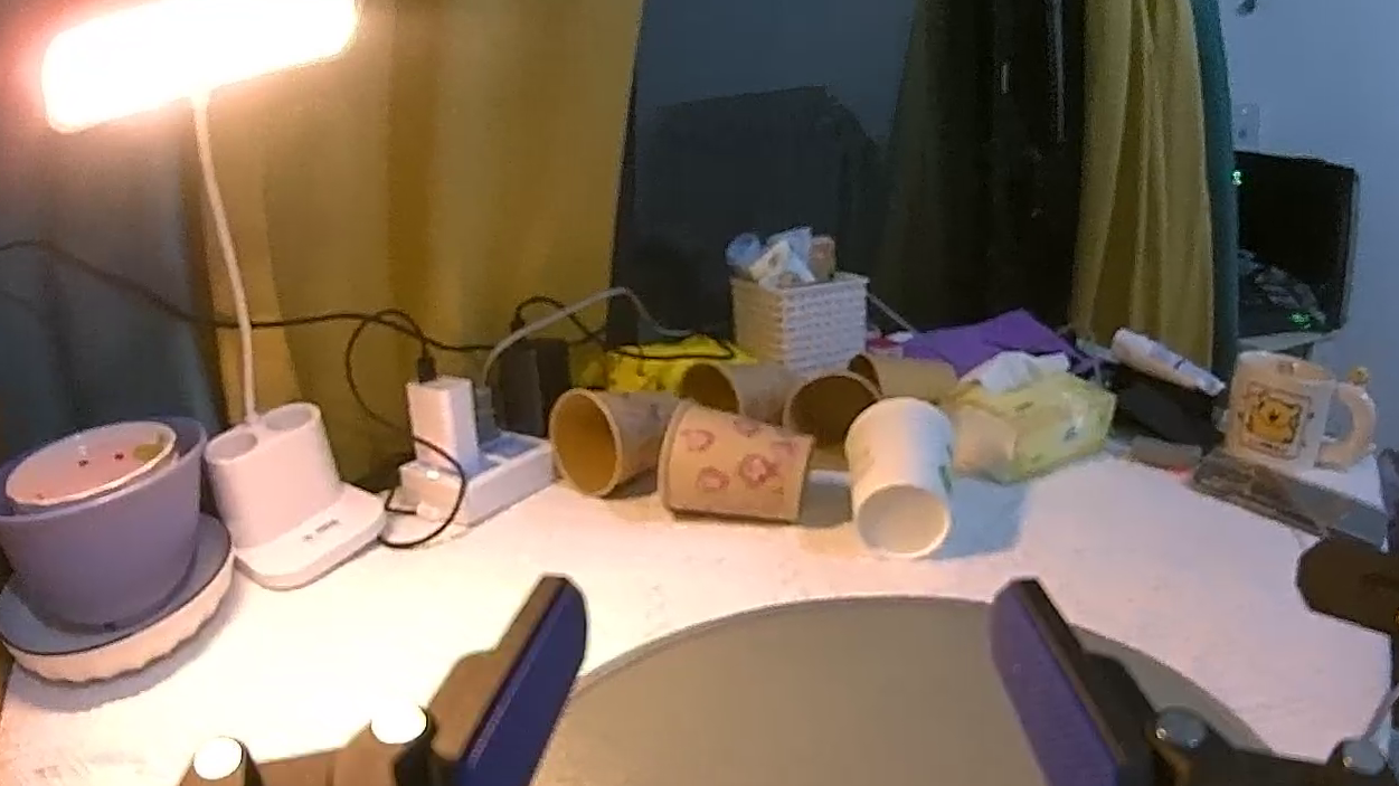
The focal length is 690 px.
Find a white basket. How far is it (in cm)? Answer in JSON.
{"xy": [816, 325], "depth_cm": 60.1}
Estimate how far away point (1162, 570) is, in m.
0.356
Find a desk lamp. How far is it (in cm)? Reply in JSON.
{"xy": [294, 522], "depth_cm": 34.7}
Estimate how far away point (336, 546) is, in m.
0.340
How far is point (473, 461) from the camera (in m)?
0.429
